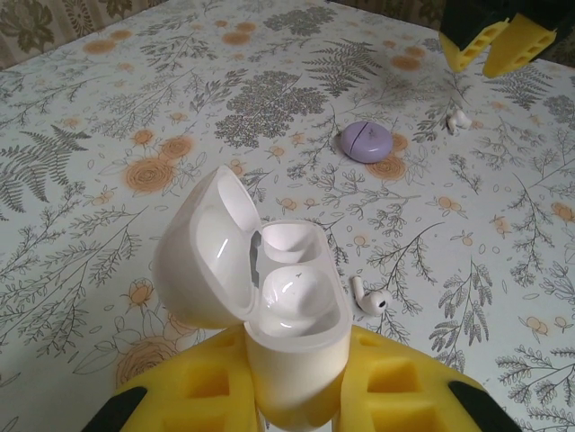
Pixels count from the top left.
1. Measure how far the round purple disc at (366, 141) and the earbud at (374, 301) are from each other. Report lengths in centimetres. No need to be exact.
16 cm
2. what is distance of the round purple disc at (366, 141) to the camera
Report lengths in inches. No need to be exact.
13 in
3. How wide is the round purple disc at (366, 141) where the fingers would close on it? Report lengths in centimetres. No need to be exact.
5 cm
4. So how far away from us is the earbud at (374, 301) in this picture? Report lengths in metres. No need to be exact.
0.23 m
